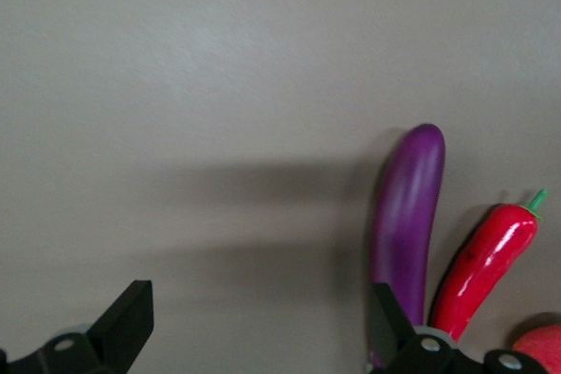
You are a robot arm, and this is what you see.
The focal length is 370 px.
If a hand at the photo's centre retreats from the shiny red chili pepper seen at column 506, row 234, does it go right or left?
left

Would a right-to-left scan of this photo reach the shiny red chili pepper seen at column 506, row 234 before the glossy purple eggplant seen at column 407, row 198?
yes

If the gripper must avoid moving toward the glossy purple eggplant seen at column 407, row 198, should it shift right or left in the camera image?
left

